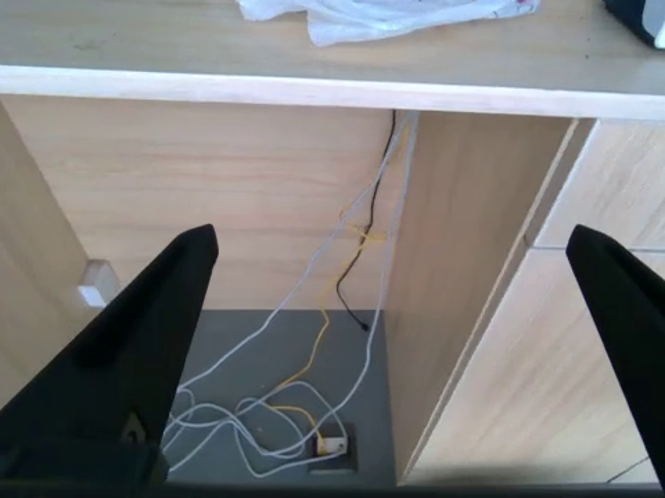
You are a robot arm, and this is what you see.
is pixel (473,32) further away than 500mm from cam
No
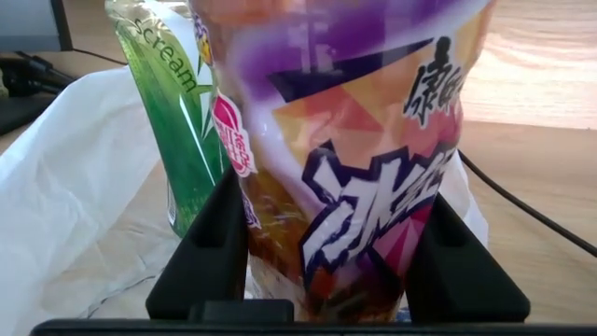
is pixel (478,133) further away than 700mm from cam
No
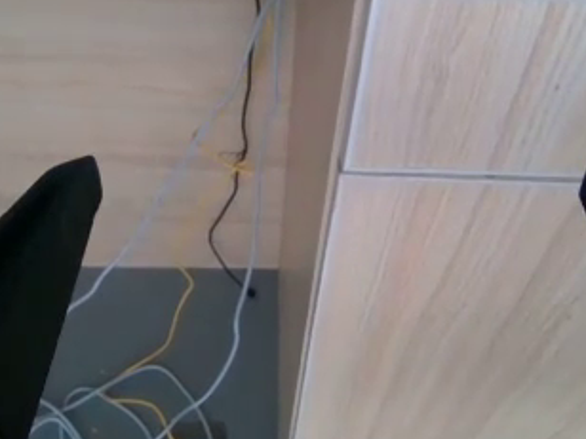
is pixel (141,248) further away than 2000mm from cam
No
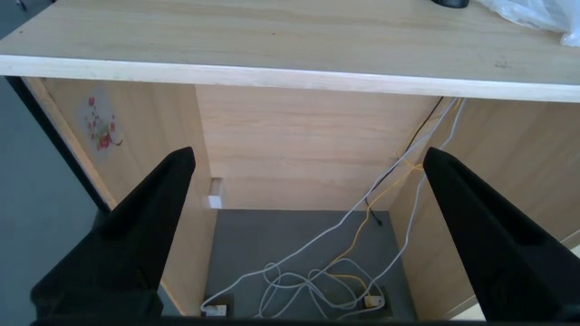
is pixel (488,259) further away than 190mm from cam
No
